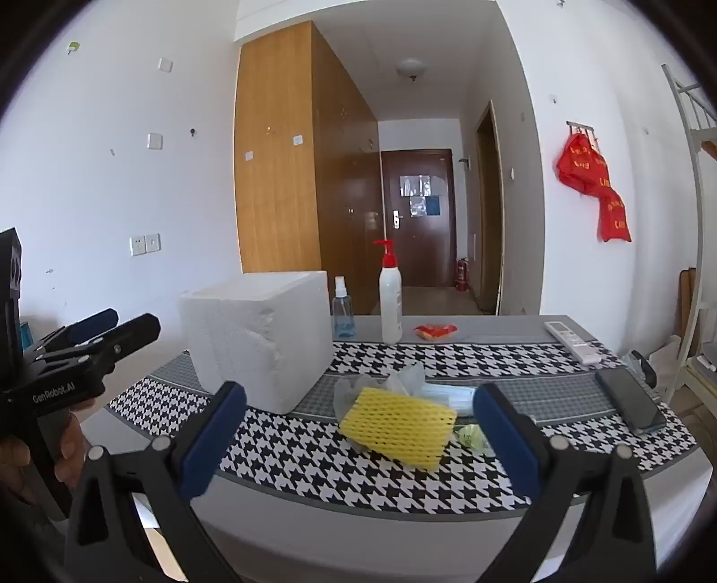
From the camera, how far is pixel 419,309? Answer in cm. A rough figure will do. Roughly 306 centimeters from the viewpoint.
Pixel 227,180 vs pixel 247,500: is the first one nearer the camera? No
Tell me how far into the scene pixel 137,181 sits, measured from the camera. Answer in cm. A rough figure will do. It's roughly 87 centimeters from the lens.
